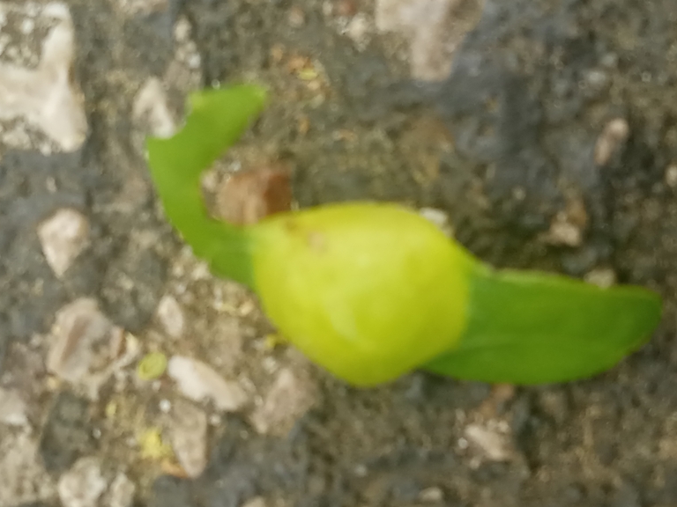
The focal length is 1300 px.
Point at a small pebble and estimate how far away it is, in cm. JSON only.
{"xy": [82, 341], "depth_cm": 10.6}
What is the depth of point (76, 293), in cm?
10.6
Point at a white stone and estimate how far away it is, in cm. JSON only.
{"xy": [205, 384], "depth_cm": 10.4}
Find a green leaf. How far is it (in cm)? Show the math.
Position in the image: (547, 329)
Edge pixels: (424, 367), (661, 313)
Apparent size = √((661 - 424)² + (367 - 313)²) = 243 px
True size ≈ 1.8 cm
Depth = focal length × true size / apparent size = 1300 × 1.8 / 243 = 9.6 cm
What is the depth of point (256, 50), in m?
0.102
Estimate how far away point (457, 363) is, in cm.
9.5
